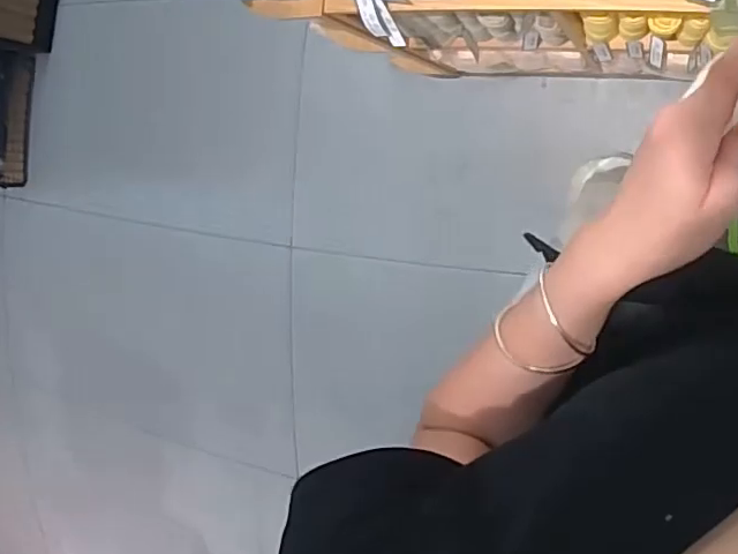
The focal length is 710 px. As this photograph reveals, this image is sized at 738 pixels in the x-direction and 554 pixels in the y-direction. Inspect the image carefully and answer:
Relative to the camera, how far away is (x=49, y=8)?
2031 millimetres

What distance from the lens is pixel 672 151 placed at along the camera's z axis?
0.294 metres

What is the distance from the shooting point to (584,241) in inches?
13.94

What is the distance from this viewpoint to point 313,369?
178.4cm

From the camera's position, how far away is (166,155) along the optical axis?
199.6 cm

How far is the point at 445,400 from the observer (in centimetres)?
44.4

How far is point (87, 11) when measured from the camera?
1919mm
